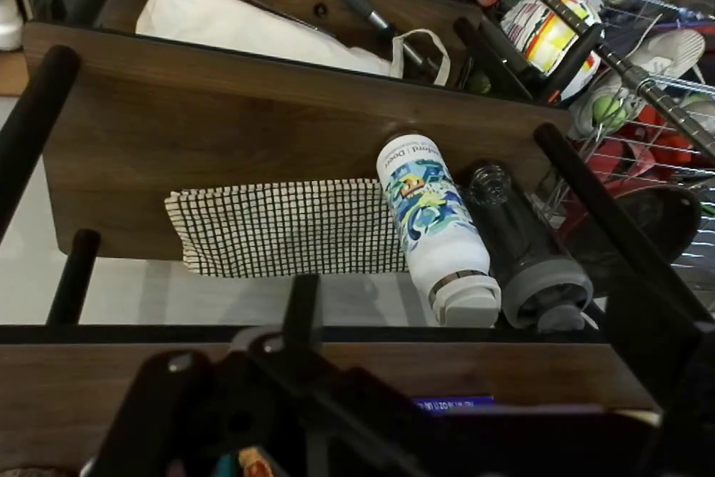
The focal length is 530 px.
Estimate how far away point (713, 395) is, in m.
0.09
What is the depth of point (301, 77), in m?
0.54
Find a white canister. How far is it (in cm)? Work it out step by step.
Position in the image: (443, 247)
Edge pixels: (403, 250), (470, 218)
Span in pixels = √((470 − 403)² + (250 − 218)²) = 74 px
Actual span ≈ 7.0 cm
Depth = focal length × actual span ÷ span in pixels = 530 × 7.0 ÷ 74 = 50.1 cm
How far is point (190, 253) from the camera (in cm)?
65.0
